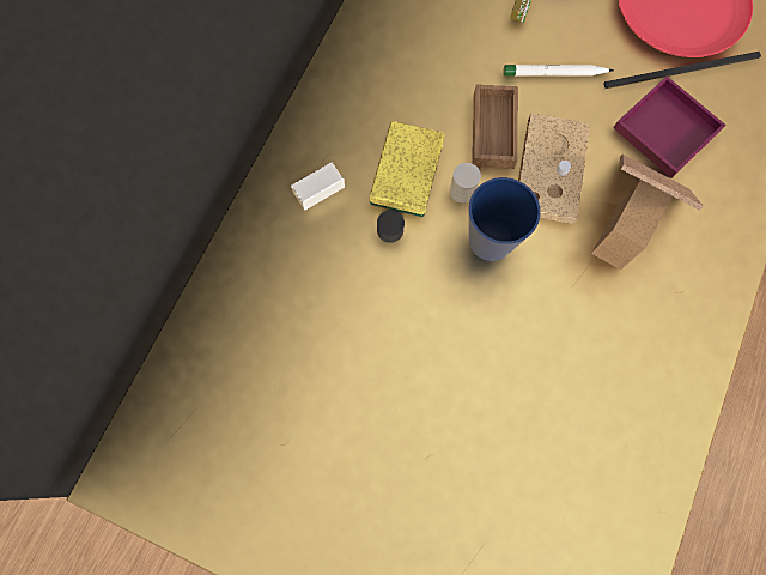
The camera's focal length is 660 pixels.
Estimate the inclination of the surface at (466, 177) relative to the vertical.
90 degrees
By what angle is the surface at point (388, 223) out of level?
0 degrees
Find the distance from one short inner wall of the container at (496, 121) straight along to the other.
9.7 centimeters
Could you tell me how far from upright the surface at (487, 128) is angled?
90 degrees
